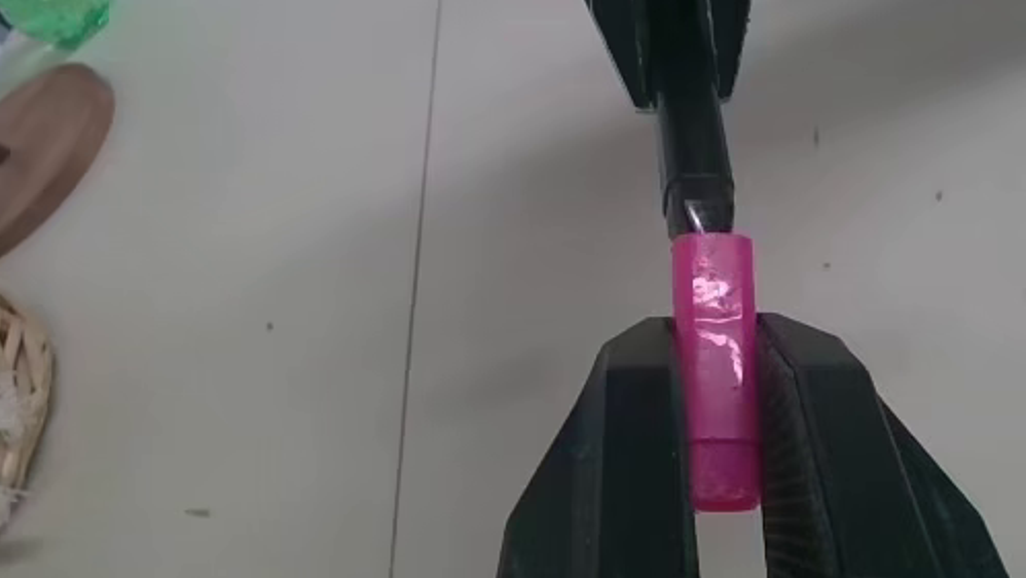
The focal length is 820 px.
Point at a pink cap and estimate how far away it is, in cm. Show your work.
Pixel: (710, 262)
Endpoints: (710, 236), (726, 511)
Apparent size = √((726 - 710)² + (511 - 236)²) = 275 px
Real size ≈ 3.3 cm
Depth = focal length · real size / apparent size = 820 · 3.3 / 275 = 9.8 cm
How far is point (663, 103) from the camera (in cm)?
11.6
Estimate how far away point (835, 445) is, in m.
0.071
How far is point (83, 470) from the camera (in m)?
0.359
